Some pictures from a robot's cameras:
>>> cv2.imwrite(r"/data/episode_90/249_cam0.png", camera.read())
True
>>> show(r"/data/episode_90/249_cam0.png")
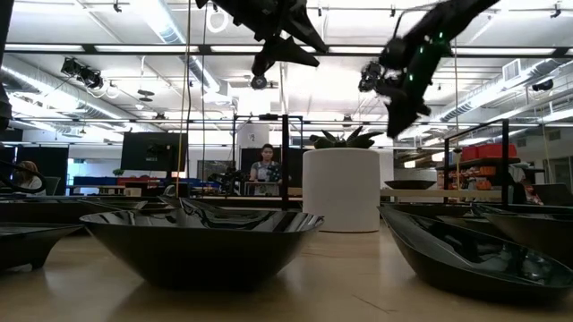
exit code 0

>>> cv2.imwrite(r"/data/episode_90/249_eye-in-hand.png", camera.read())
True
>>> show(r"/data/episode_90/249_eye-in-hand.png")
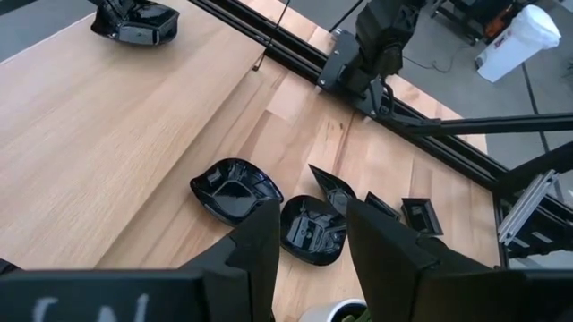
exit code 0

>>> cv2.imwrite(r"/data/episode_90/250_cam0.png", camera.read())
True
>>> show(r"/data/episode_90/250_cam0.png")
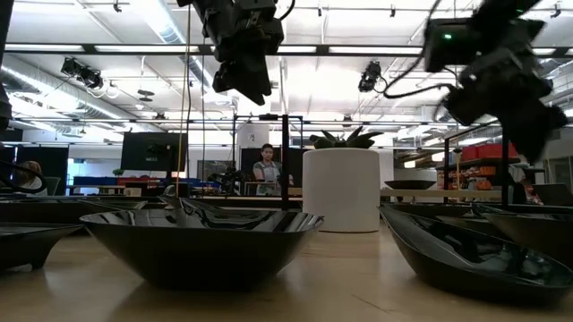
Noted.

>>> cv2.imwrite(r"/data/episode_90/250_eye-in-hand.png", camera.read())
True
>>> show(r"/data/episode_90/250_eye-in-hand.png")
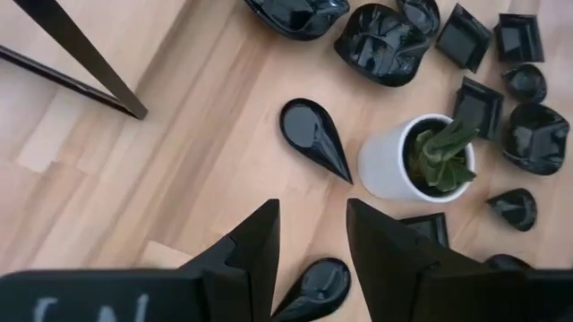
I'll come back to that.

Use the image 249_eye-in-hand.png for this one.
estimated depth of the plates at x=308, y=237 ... 345mm
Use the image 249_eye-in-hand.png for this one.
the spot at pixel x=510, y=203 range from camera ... 559mm
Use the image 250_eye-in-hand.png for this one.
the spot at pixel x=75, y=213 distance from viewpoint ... 234mm
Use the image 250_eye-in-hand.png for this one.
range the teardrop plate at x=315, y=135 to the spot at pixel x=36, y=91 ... 239mm
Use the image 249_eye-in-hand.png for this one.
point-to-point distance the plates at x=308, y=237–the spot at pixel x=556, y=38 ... 3395mm
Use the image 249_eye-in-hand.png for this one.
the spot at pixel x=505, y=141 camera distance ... 2454mm
